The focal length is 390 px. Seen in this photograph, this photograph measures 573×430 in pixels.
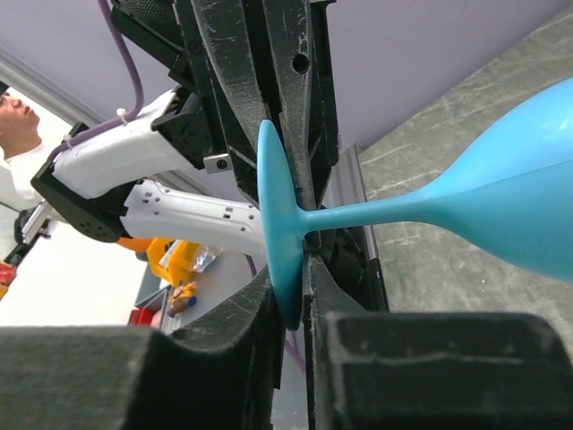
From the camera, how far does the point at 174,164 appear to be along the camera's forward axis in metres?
0.368

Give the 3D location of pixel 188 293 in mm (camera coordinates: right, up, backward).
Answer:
(-213, -171, -865)

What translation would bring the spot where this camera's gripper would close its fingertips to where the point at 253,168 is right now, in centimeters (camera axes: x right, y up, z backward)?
(-2.1, 4.2, -5.8)

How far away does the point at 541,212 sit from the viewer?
12.5 centimetres

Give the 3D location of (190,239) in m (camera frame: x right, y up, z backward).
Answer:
(-0.119, -0.031, -0.493)

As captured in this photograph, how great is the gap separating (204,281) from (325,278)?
79.7 centimetres

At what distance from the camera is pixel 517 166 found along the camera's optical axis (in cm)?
13.0

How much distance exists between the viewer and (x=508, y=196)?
132 mm

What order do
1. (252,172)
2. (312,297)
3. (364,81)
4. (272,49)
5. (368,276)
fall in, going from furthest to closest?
(364,81) → (368,276) → (252,172) → (272,49) → (312,297)

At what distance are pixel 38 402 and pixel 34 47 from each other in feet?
2.484

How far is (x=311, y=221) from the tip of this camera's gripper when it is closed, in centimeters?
1.6

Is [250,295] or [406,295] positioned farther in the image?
[406,295]

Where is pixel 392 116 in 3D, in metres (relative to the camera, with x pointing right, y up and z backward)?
(0.192, 0.179, -0.690)

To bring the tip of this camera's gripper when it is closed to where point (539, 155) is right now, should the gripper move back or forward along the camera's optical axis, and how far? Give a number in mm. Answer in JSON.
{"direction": "back", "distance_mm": 24}

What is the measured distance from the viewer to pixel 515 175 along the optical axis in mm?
130

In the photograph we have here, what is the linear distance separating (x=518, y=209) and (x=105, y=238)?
47.8cm

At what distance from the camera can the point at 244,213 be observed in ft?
1.558

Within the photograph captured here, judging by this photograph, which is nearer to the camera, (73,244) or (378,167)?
(378,167)

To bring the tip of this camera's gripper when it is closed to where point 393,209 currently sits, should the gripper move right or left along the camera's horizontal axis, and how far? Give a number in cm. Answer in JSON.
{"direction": "right", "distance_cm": 4.0}

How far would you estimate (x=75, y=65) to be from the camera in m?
0.648

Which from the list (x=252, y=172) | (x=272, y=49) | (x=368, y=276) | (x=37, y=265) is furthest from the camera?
(x=37, y=265)

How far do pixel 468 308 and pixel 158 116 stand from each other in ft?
1.196

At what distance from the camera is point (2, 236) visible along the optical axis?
2791 millimetres

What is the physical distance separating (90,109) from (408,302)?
61.6 centimetres

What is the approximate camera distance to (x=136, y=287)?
2823 millimetres

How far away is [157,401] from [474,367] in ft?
0.101

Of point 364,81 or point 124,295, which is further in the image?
point 124,295
